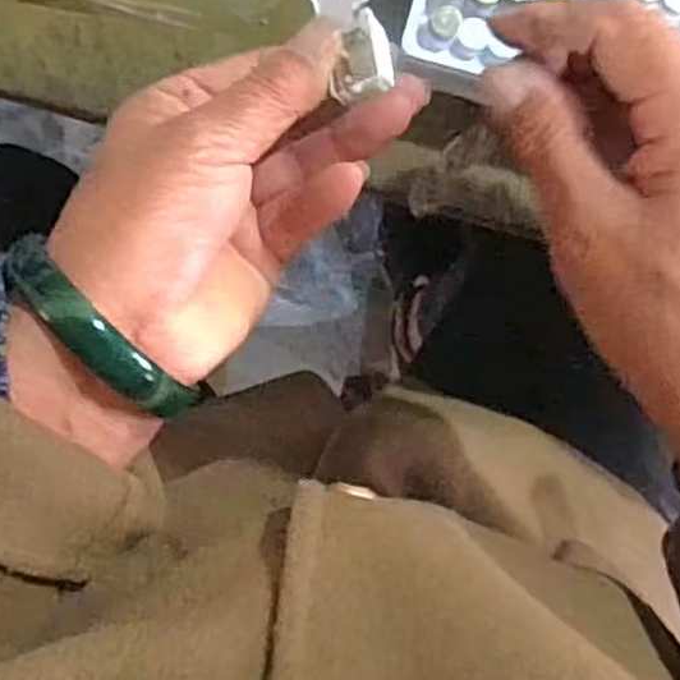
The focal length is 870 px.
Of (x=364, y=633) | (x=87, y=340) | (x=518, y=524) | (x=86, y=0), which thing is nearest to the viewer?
(x=364, y=633)

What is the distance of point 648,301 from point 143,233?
142 mm

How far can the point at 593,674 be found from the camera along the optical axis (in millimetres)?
198

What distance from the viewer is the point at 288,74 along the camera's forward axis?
0.258 meters

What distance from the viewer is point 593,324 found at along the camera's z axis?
0.846ft

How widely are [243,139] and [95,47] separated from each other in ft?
0.425

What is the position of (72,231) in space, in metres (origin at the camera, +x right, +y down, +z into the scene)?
(-0.077, -0.031, 0.248)

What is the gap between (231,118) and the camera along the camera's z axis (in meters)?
0.250

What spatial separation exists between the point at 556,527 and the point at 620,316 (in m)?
0.191

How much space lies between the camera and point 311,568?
222 mm

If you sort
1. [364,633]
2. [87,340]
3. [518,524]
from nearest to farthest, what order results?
[364,633], [87,340], [518,524]

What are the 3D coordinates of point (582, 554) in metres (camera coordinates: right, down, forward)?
(0.107, 0.094, 0.393)

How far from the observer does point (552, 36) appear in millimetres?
254

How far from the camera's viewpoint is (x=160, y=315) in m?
0.247

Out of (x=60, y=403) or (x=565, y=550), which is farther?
(x=565, y=550)

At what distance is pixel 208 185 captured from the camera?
248 millimetres

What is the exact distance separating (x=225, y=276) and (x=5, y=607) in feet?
0.370

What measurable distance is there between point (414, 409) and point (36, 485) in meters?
0.214

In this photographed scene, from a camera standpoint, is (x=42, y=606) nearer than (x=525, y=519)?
Yes

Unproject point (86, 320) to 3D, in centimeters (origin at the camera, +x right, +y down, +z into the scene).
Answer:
(-6.8, -0.5, 23.5)

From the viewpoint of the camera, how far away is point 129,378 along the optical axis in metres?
0.243

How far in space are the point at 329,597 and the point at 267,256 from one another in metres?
0.118

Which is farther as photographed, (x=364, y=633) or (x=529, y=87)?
(x=529, y=87)
